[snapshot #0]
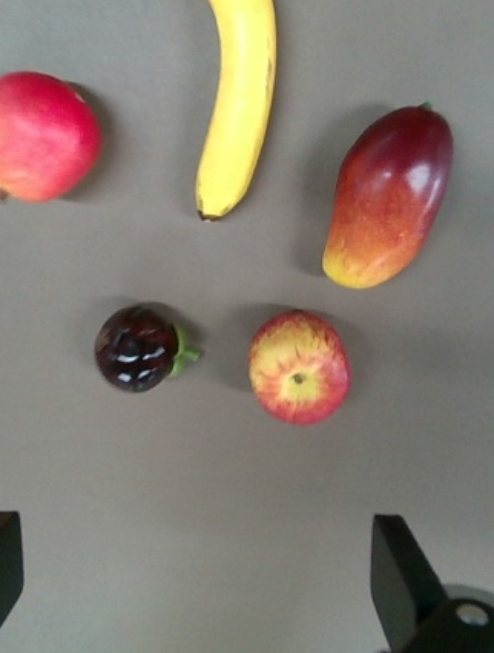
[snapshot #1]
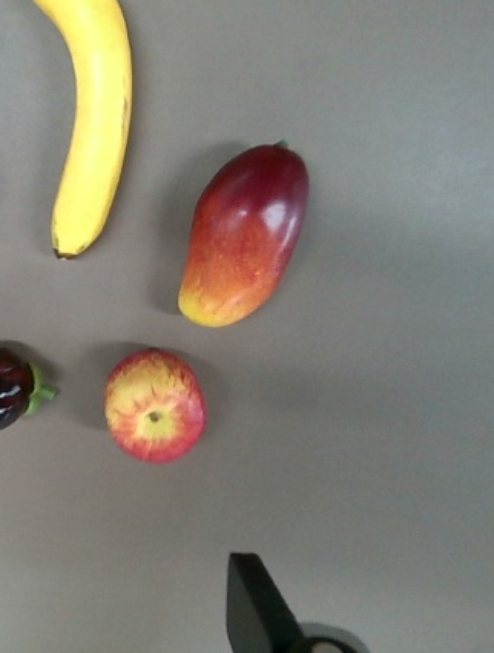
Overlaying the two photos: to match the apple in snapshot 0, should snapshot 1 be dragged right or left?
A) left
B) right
B
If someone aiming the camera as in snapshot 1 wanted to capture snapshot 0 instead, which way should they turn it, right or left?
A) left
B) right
A
